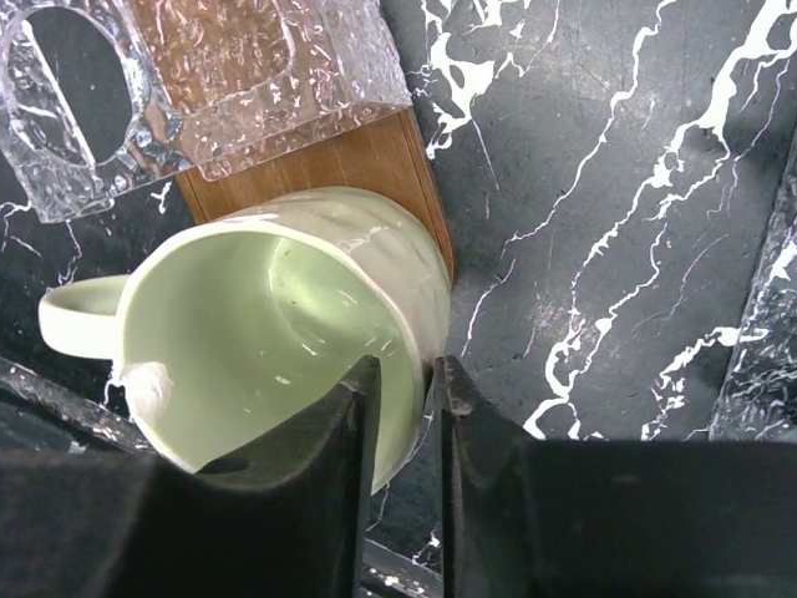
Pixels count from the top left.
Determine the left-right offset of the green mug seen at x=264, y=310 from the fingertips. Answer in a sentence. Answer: The lateral offset of the green mug seen at x=264, y=310 from the gripper fingertips is 0.054 meters left.
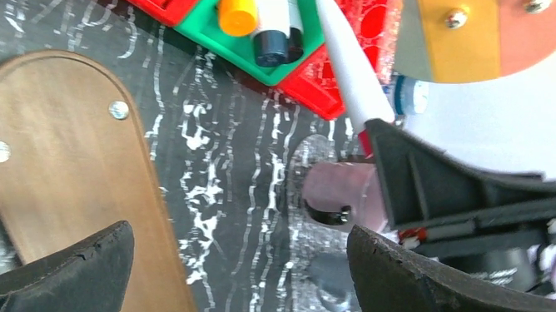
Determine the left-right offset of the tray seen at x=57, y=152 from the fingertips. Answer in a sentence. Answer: The lateral offset of the tray seen at x=57, y=152 from the gripper fingertips is 0.109 meters left.
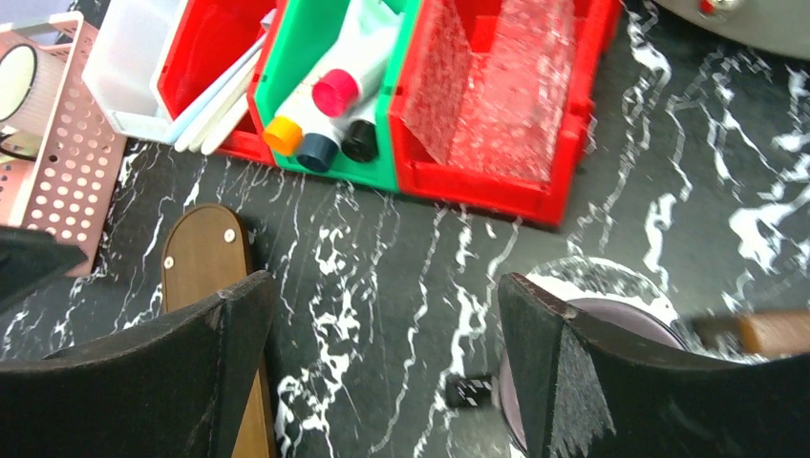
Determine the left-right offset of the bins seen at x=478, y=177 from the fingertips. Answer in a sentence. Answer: The lateral offset of the bins seen at x=478, y=177 from the gripper fingertips is 0.058 meters right.
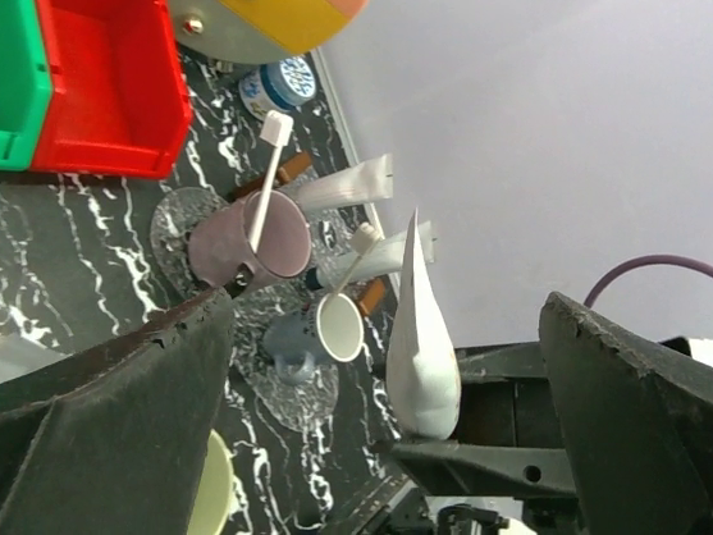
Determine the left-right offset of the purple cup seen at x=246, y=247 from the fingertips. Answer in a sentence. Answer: The lateral offset of the purple cup seen at x=246, y=247 from the gripper fingertips is 0.125 meters left.
